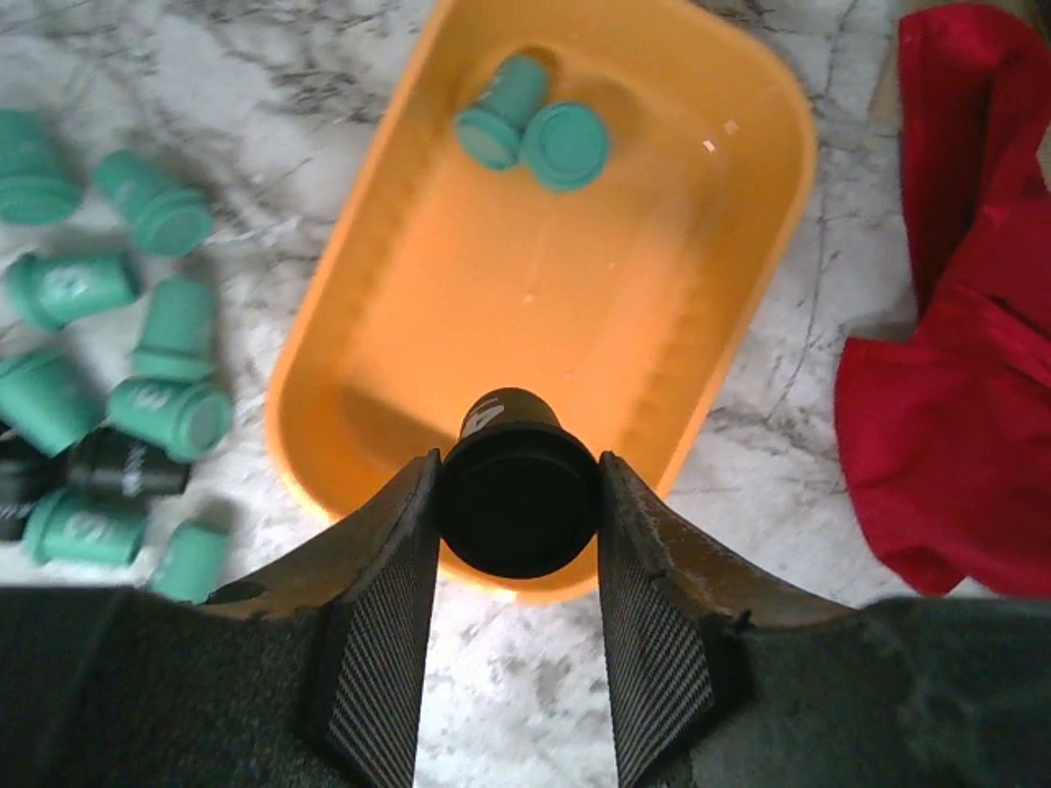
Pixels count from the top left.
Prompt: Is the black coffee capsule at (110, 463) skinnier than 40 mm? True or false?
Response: True

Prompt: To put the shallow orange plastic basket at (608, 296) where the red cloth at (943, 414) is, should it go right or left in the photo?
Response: Right

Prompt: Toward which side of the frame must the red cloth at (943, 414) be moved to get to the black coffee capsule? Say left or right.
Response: Left

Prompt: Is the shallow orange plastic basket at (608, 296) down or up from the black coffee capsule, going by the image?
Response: Up

